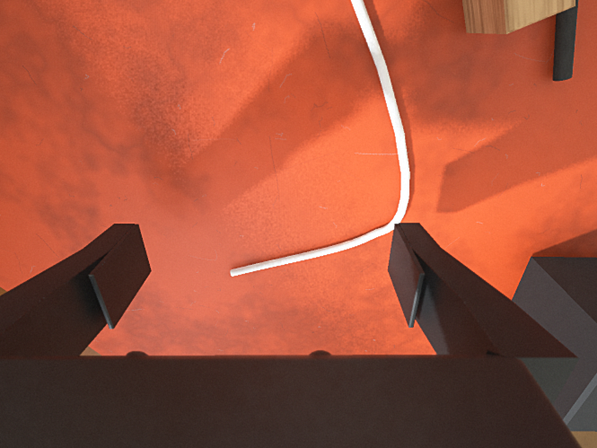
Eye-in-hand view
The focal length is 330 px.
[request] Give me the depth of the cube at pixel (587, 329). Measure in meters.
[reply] 0.126 meters
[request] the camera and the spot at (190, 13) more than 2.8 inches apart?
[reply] Yes
